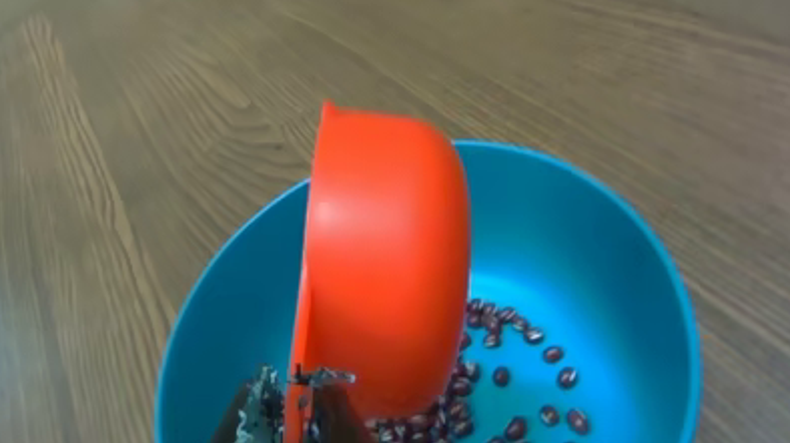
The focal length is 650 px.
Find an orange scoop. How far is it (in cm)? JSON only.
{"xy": [387, 209], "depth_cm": 11.8}
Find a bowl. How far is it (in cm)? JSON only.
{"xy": [570, 261], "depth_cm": 23.6}
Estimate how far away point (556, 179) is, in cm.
22.5
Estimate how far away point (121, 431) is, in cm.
33.9
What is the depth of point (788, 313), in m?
0.263
